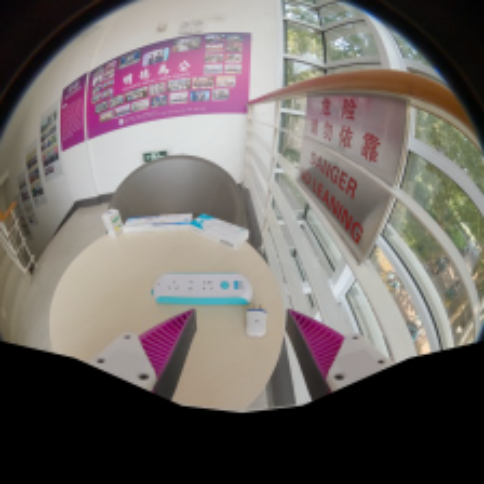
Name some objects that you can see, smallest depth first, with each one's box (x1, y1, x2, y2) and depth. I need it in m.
1. white power adapter: [246, 309, 268, 337]; 0.316 m
2. white and blue power strip: [151, 272, 253, 305]; 0.343 m
3. gray chair: [110, 156, 251, 229]; 1.057 m

